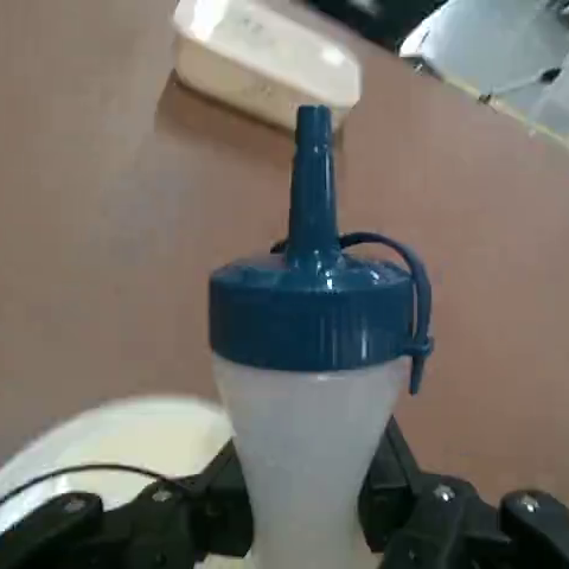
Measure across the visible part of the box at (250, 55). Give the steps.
Physical size ≈ 18.8 cm
Opposite edges: (174, 22), (356, 103)
Apparent size = √((356 - 174)² + (103 - 22)²) = 199 px
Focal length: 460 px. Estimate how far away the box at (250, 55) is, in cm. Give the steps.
Distance from the camera = focal length · physical size / apparent size = 460 · 18.8 / 199 = 43.5 cm
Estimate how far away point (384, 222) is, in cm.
50.3
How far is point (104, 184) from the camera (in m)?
0.365
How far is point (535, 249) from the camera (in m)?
0.623
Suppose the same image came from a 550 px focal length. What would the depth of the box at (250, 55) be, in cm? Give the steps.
Distance from the camera = focal length · physical size / apparent size = 550 · 18.8 / 199 = 52.0 cm
